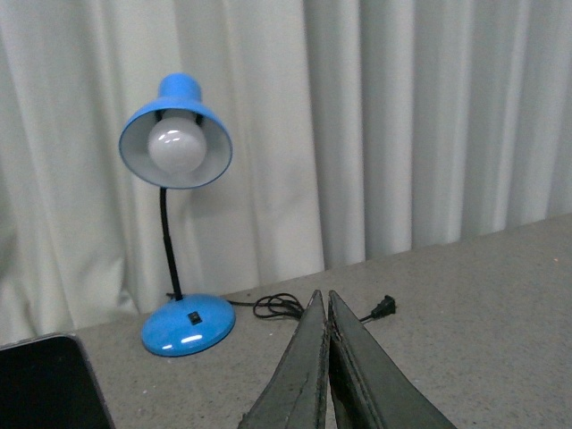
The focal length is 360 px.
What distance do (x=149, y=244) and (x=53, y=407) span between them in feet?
1.37

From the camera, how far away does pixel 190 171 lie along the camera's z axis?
1.263 feet

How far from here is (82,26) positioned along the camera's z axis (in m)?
0.49

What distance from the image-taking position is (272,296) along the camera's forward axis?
60.0 cm

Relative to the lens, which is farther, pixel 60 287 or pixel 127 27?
pixel 60 287

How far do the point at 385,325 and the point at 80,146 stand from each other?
51.4 cm

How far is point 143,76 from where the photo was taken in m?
0.52

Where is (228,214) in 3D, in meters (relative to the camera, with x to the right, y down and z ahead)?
(-0.100, -0.008, 0.619)

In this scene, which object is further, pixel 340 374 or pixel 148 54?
pixel 148 54

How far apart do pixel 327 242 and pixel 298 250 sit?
0.07 metres

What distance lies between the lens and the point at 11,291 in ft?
1.88

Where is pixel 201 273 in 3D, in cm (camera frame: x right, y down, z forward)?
(-15.0, 9.8, 63.1)

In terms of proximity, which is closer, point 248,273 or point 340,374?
point 340,374

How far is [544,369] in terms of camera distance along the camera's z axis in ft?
1.36

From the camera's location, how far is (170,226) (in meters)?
0.58

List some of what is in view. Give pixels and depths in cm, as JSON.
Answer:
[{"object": "blue lamp", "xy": [176, 144], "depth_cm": 36.5}, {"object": "grey speckled desk", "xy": [483, 305], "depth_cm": 54.4}, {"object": "plug", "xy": [384, 309], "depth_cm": 53.7}, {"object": "white curtain", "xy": [402, 117], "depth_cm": 65.7}, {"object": "laptop", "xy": [45, 385], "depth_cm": 18.5}]

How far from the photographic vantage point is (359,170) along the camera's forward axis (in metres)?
0.67

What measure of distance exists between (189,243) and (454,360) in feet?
1.41
